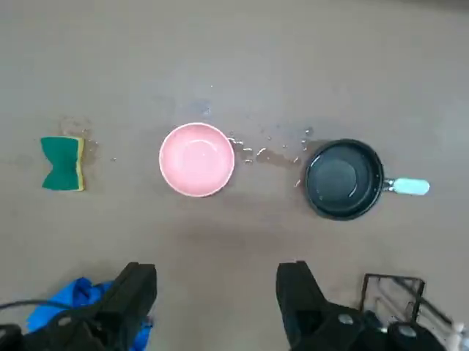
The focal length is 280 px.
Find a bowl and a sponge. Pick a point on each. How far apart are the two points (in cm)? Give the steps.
Bowl: at (197, 159), depth: about 55.9 cm
Sponge: at (64, 163), depth: about 53.3 cm
Offset across the image: about 25.0 cm
Depth offset = 55.9 - 53.3 = 2.6 cm
Straight-line distance = sqrt(offset across the image^2 + depth offset^2) = sqrt(25.0^2 + 2.6^2) = 25.1 cm
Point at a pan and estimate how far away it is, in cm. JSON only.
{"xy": [344, 178], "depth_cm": 58.4}
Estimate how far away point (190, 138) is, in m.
0.544
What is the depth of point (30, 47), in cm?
52.5
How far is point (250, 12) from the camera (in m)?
0.534
